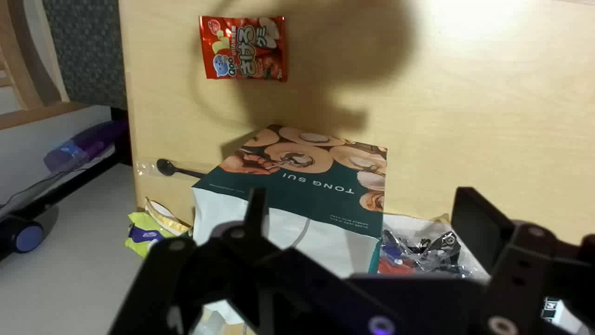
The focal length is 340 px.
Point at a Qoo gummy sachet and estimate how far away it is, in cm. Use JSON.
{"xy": [245, 48], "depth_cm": 54.9}
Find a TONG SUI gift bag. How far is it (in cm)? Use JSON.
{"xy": [288, 195], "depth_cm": 39.1}
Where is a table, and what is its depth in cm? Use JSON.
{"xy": [465, 121], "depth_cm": 53.2}
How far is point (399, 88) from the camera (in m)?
0.535
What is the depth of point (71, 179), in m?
1.416
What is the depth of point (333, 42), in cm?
53.0
